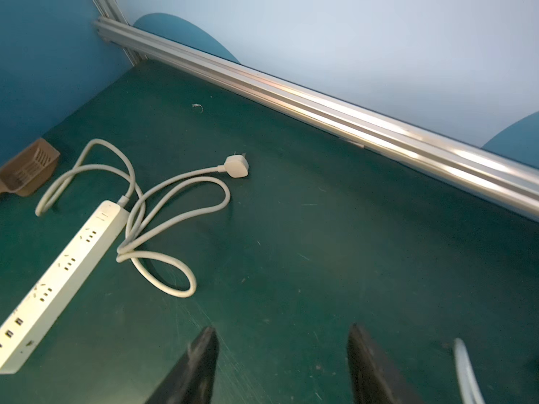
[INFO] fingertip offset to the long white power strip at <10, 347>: Left by 33.2 centimetres; down by 19.3 centimetres; forward by 13.2 centimetres
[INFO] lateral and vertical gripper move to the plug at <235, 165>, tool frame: Left by 7.2 centimetres; down by 3.4 centimetres
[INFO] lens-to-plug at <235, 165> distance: 39.5 centimetres
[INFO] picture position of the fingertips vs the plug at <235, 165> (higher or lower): Lower
